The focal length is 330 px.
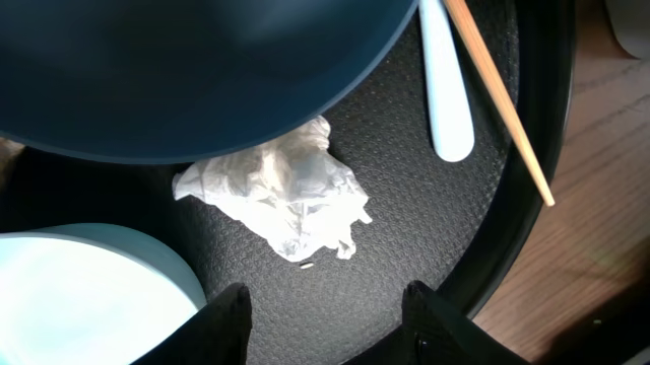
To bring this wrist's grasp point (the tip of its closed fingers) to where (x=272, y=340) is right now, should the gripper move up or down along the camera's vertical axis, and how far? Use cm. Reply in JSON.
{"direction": "down", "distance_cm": 5.4}

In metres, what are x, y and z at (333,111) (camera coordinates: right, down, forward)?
(0.003, -0.036, 0.163)

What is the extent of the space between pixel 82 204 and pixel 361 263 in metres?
0.140

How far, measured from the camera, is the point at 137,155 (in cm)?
10.3

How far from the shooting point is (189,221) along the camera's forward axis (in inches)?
6.30

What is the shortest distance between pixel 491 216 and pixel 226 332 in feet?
0.538

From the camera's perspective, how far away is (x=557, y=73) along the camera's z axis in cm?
16.3

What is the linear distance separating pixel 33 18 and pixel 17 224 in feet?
0.291

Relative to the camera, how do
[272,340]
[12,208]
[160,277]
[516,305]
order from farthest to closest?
1. [516,305]
2. [272,340]
3. [12,208]
4. [160,277]

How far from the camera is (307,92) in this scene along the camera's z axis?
0.127 m

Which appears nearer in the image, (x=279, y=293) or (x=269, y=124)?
(x=269, y=124)

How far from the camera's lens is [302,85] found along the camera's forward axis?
0.440 ft

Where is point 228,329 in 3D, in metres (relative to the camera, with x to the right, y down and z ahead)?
(-0.022, 0.033, 0.074)

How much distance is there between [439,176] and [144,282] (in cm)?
16.2

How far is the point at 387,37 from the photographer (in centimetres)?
11.6

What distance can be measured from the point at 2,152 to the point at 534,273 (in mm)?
284

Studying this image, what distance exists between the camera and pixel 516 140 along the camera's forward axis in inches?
6.44

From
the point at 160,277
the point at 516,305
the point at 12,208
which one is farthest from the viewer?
the point at 516,305

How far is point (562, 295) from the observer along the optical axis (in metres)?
0.221

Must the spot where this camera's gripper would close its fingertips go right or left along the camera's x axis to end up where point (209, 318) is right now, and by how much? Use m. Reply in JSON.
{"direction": "left", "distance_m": 0.024}

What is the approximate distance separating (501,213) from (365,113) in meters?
0.097

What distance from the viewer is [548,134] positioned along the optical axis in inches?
6.71

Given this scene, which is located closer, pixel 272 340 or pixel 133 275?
pixel 133 275

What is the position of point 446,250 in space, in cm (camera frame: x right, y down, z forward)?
(6.9, 3.9, 19.2)

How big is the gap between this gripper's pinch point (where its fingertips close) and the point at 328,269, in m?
0.086

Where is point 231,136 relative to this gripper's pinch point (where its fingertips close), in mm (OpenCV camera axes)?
(-33, -50, 21)
